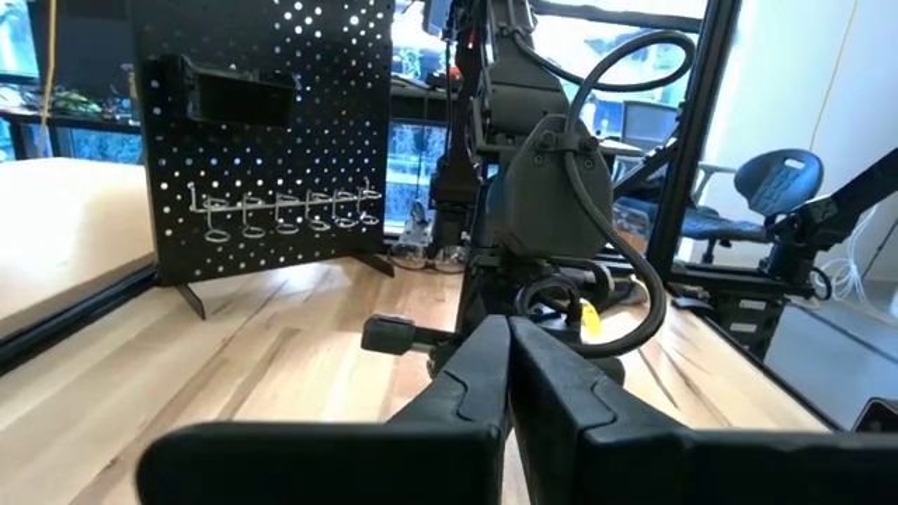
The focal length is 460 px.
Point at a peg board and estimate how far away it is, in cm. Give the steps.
Position in the image: (319, 41)
Opposite edges: (143, 142), (386, 142)
Apparent size = 386 - 143 = 243 px
True size: about 28.3 cm
Distance = focal length * true size / apparent size = 460 * 28.3 / 243 = 53.6 cm
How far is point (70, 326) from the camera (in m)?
0.438
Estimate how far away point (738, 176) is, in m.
2.323
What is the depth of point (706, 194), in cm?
299.9
